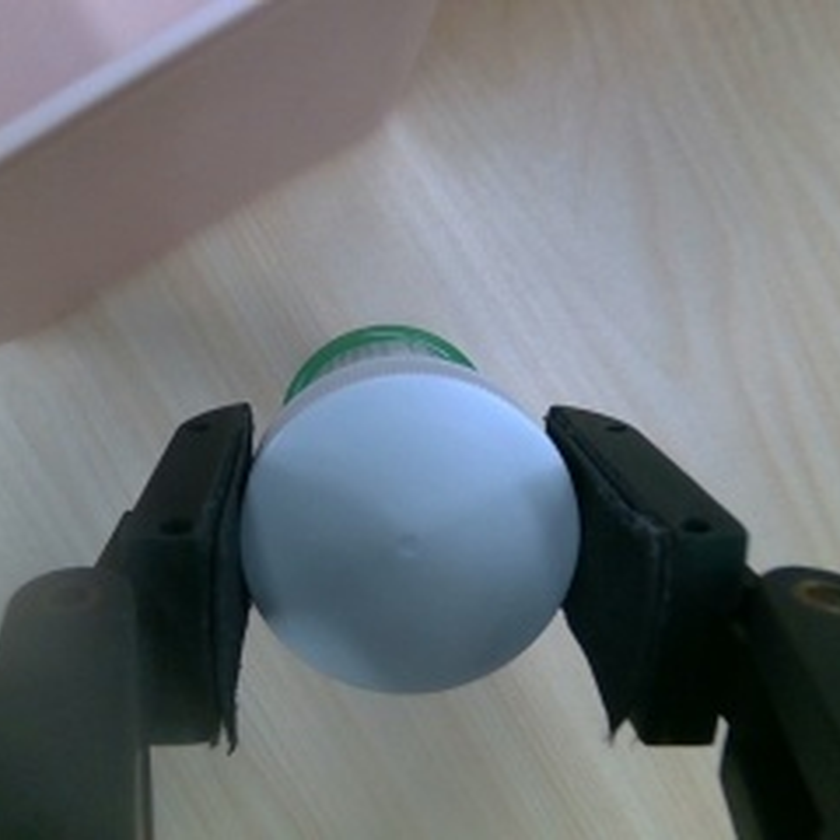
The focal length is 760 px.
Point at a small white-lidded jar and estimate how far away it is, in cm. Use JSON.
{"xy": [411, 512], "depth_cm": 7.9}
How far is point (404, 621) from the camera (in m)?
0.08
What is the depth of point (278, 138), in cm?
15.5
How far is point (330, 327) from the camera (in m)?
0.21
